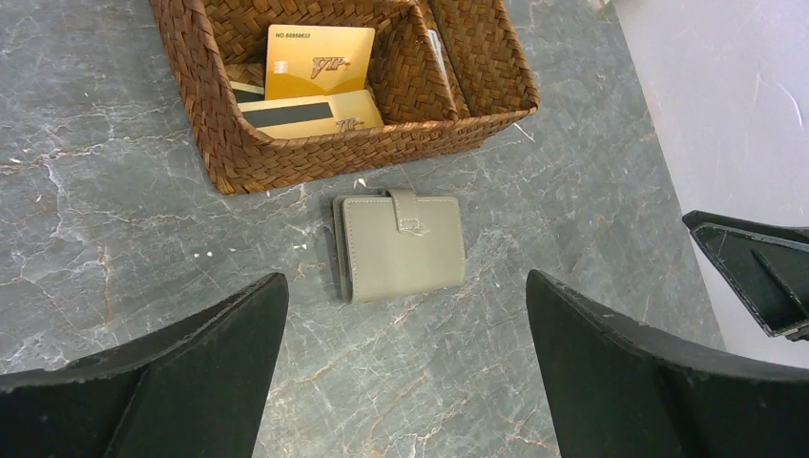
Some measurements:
Question: Would you say the woven basket seen at (212,54) is left or right of the gripper?
Answer: Left

Question: In which direction and by how much should the end effector translate sideways to align with the card holder seen at (397,228)? (in meters)
Answer: 0.008 m left

Question: Determine how far the end effector tips are from the gold card seen at (319,56). (in meters)
Answer: 0.211 m

